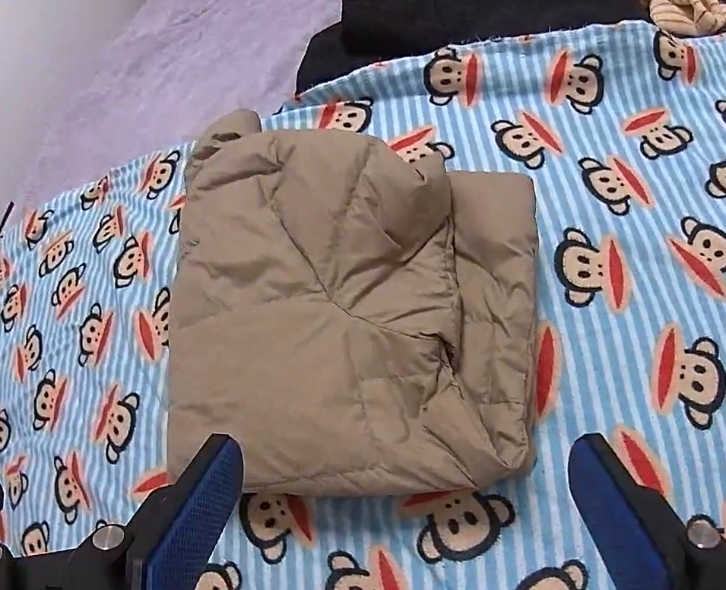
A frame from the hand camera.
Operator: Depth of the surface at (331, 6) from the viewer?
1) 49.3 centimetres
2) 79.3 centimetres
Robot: 2
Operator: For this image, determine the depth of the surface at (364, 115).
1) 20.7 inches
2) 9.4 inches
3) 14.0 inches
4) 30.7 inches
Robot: 1
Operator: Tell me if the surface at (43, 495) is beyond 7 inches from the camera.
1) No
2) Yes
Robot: 2
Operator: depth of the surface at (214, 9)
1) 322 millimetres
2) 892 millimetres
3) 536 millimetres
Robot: 2
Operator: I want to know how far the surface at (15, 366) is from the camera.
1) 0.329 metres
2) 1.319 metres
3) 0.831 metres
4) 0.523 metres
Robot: 4
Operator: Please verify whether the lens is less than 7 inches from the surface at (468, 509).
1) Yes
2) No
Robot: 2
